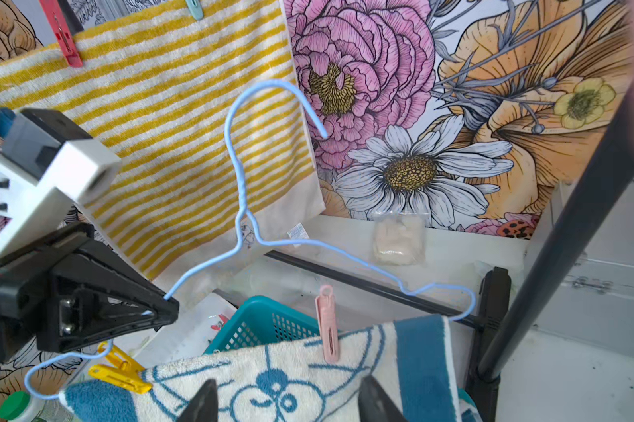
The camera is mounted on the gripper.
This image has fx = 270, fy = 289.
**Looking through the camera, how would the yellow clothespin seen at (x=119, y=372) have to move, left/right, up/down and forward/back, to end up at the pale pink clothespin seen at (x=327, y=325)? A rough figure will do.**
right by 18cm; up by 3cm; forward by 1cm

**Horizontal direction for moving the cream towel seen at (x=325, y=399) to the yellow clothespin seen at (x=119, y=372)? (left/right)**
left

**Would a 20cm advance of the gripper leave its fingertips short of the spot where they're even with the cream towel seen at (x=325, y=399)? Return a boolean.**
false

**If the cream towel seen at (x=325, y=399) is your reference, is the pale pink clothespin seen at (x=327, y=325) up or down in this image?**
up

